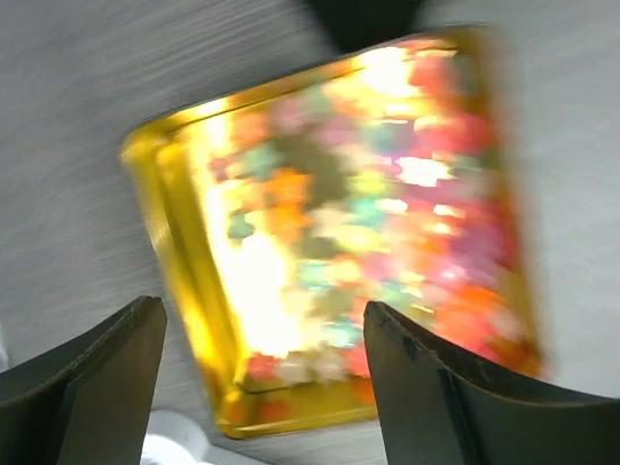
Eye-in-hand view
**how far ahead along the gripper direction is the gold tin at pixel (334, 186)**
10.9 cm

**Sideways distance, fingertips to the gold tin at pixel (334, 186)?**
right 3.9 cm

